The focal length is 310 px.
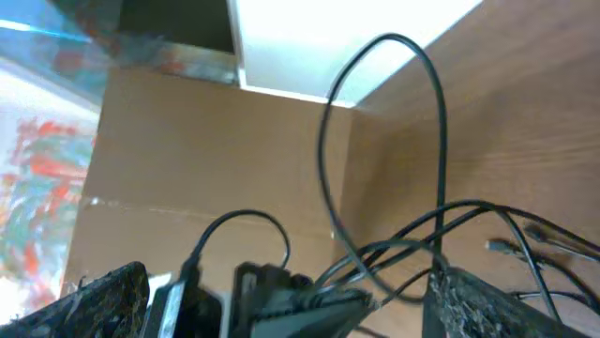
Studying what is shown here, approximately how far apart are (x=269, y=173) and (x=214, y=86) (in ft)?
1.025

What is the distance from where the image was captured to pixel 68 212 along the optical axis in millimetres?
2205

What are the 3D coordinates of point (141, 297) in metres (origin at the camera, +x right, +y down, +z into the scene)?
(-0.047, 0.039, 0.091)

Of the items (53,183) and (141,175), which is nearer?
(141,175)

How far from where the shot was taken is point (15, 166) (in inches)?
85.22

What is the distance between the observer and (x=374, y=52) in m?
0.625

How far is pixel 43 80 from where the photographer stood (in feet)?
4.400

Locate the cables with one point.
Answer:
[441,225]

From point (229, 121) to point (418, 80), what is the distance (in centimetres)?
55.7

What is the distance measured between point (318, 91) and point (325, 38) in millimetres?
302

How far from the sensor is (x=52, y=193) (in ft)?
7.201

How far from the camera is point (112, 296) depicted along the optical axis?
0.076 m

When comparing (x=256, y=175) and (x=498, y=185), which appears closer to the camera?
(x=498, y=185)

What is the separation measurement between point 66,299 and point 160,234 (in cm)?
89.6

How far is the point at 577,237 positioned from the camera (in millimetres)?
261

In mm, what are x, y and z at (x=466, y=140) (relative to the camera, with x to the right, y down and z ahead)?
(237, -40, 424)

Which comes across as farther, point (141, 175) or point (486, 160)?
point (141, 175)

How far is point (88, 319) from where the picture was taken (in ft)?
0.224
